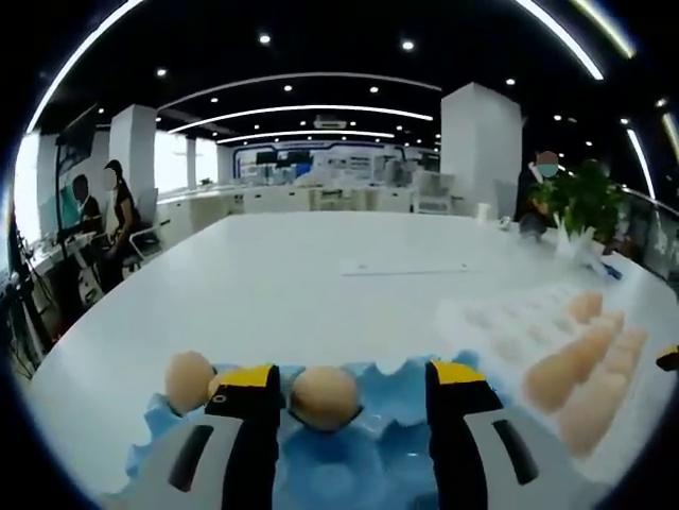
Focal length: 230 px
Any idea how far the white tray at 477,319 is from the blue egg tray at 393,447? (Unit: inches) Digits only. 6.2
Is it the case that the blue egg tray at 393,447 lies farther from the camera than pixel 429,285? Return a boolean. False
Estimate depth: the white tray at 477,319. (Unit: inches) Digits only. 7.7
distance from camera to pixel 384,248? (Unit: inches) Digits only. 19.8
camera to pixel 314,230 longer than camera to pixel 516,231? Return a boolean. False
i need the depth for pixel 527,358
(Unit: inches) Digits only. 5.2
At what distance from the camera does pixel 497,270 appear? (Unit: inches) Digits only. 15.6
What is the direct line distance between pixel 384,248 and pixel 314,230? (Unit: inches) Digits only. 9.2
